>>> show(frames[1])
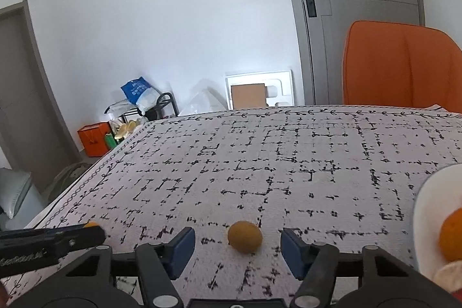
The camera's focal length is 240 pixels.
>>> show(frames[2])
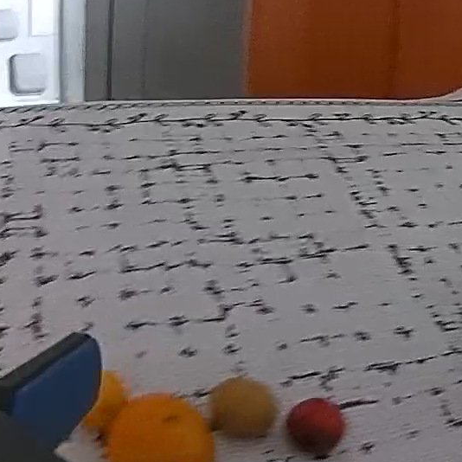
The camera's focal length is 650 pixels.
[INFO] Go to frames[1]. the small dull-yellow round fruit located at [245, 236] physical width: 0.03 m.
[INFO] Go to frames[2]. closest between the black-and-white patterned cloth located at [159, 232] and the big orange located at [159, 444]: The big orange.
